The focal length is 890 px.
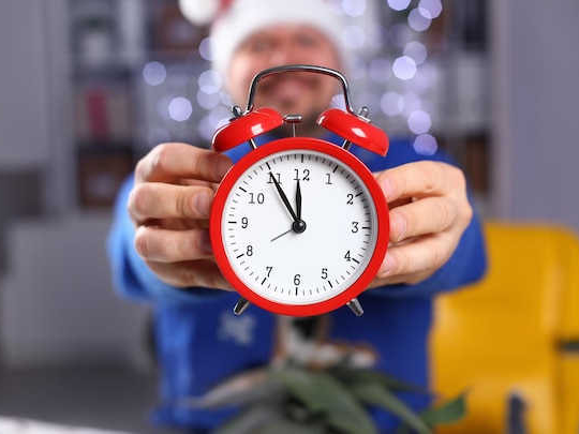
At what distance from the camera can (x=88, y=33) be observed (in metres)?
4.30

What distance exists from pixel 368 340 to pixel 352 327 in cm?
4

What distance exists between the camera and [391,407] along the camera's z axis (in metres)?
0.82

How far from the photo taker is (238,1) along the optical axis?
1.27m

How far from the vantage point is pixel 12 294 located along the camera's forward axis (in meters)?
4.25

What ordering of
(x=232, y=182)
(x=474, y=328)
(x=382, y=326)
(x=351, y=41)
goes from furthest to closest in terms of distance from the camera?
(x=351, y=41)
(x=474, y=328)
(x=382, y=326)
(x=232, y=182)

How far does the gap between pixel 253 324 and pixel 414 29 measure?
314 centimetres

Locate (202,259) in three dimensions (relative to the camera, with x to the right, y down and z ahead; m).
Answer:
(-0.06, 0.03, 0.59)

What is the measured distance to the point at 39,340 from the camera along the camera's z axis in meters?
4.26

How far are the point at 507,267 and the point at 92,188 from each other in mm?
2821

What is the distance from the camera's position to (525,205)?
161 inches

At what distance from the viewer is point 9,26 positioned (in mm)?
4179

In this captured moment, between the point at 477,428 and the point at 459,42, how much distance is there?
2.67 meters

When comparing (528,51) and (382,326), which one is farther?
(528,51)

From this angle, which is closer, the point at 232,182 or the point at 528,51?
the point at 232,182

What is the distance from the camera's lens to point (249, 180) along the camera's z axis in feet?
1.67

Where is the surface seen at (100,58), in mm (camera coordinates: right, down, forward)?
(-914, -766, 4305)

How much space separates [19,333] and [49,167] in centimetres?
81

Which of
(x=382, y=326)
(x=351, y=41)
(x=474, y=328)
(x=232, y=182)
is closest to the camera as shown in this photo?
(x=232, y=182)

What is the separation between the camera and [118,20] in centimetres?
432

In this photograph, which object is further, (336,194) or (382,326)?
(382,326)

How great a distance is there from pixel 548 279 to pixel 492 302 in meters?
0.13

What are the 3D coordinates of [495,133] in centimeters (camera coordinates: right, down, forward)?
(94, -38, 403)
